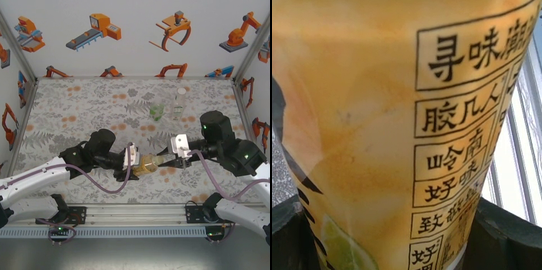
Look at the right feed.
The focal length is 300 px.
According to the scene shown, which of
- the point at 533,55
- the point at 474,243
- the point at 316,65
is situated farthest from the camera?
the point at 533,55

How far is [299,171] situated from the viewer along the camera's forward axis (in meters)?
0.06

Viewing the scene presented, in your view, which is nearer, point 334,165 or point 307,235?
point 334,165

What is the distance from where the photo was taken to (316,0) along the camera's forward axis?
40 mm

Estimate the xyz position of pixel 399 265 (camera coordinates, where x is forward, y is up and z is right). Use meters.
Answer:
(0.076, -0.033, -0.002)

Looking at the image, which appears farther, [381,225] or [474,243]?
[474,243]

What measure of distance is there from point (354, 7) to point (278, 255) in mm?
61

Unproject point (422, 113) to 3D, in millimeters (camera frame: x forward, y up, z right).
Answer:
(51, 4, 3)

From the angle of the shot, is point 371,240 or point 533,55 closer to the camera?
point 371,240

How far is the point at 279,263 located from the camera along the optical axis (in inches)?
2.84

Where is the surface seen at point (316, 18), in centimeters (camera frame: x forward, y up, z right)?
(4.2, 1.6, -1.3)

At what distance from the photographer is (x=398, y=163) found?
0.06m

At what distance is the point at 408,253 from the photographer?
73mm

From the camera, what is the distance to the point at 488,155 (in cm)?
7.0

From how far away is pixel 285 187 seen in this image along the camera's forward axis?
1.037 ft

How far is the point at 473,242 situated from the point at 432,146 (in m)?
0.05

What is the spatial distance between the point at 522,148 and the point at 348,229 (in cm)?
28.9

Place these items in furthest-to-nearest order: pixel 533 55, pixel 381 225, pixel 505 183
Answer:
1. pixel 533 55
2. pixel 505 183
3. pixel 381 225

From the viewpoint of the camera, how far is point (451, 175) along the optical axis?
6.2 cm

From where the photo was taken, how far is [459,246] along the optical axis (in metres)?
0.09

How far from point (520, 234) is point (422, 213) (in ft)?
0.09

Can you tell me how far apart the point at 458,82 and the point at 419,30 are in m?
0.01
